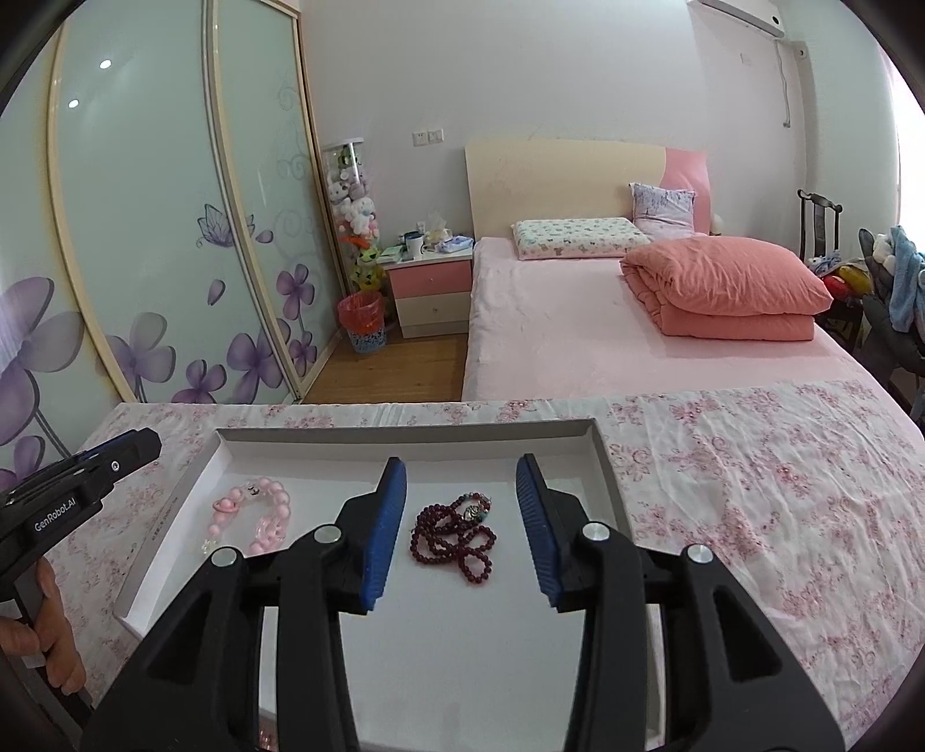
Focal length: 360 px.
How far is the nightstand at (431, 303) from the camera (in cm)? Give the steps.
Physical span ≈ 47.0 cm
Edge pixels: (426, 251), (435, 335)
Span in pixels = √((435 − 426)² + (335 − 251)²) = 84 px
Depth = focal length × physical span ÷ span in pixels = 360 × 47.0 ÷ 84 = 201.4 cm
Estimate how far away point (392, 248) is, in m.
1.960
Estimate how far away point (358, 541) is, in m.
0.075
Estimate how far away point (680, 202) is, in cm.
158.9
